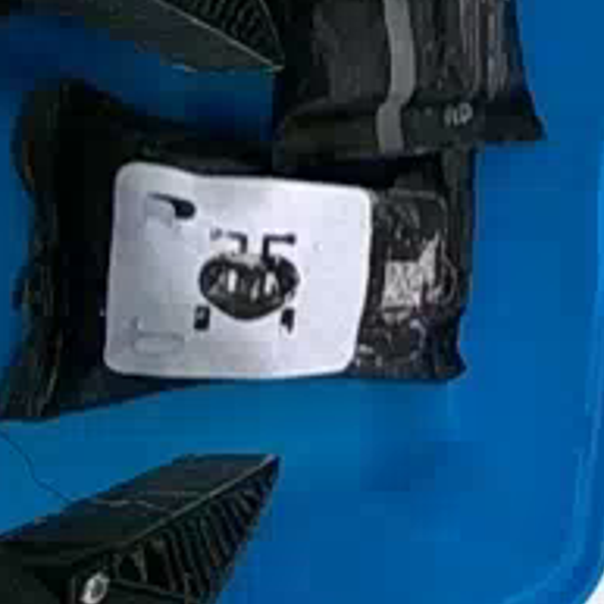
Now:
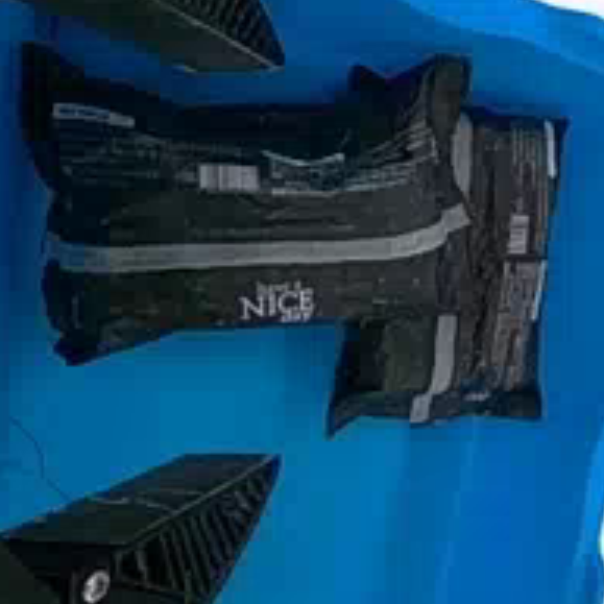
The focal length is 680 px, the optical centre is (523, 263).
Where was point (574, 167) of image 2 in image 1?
out of view
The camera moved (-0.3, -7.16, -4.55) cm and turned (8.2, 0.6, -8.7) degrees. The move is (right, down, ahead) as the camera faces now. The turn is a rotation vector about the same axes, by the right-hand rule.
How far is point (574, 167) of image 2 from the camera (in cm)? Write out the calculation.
In image 1: out of view, so can't triangulate
Estimated depth ≈ 27.9 cm
